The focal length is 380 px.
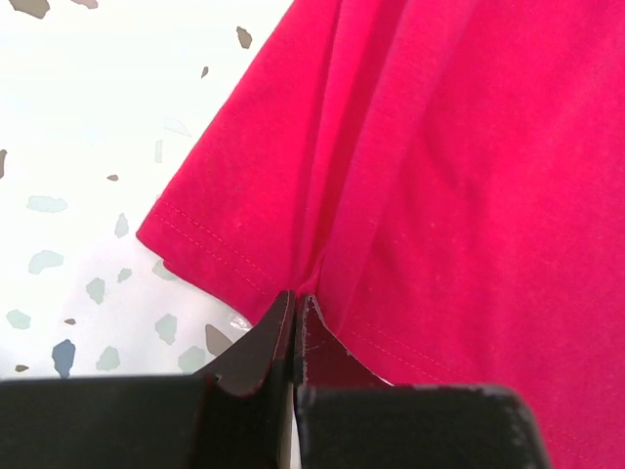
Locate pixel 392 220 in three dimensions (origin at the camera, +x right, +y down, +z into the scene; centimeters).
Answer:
(3.3, -0.8, 17.3)

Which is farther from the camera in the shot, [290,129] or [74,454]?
[290,129]

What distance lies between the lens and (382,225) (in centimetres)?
17.3

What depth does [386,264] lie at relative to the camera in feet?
0.571

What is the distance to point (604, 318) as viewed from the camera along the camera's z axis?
0.176 meters

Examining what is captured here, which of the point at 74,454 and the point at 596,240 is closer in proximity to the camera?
the point at 74,454

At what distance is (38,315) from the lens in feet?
0.595

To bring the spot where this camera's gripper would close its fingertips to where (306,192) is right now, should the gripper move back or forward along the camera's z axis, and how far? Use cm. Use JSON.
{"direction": "forward", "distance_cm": 2.3}

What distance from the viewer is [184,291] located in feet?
0.588

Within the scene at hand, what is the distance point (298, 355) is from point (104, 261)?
13.4 cm

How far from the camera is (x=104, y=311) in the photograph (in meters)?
0.181

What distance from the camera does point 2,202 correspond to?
0.583ft

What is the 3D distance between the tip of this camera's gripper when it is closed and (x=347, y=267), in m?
0.031

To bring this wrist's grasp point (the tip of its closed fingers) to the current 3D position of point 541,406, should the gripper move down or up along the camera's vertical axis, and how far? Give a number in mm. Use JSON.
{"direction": "down", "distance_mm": 56}

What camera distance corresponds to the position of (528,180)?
173 mm

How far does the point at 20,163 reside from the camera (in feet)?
0.578

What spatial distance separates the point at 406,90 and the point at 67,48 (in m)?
0.154

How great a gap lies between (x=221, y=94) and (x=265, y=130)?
0.027m

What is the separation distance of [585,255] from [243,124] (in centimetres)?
16.7

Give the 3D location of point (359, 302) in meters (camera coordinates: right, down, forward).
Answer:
(0.019, 0.030, 0.174)

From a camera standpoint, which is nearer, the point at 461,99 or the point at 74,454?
the point at 74,454

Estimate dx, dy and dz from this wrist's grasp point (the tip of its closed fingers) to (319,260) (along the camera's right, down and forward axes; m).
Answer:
(0.009, -0.014, 0.021)

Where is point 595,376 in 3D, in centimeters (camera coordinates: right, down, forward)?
(13.0, 6.6, 17.7)

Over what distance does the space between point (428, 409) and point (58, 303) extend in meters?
0.201

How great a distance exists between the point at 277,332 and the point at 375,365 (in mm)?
91
